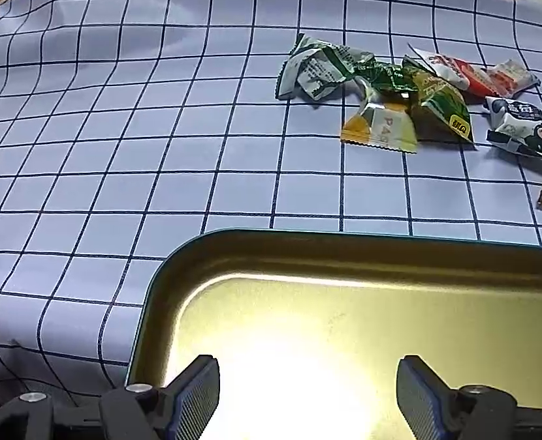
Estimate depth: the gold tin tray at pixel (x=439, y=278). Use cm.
It's roughly 23.1 cm from the lens.
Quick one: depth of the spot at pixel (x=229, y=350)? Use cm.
Roughly 22.0 cm from the viewpoint.
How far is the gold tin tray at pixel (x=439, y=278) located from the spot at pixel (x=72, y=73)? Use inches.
I'd say 14.3 in.
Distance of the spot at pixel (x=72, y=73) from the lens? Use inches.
Close to 16.2 in.
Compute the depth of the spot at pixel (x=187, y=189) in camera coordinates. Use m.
0.308 m or so.
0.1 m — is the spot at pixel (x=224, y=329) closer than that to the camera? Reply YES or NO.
NO
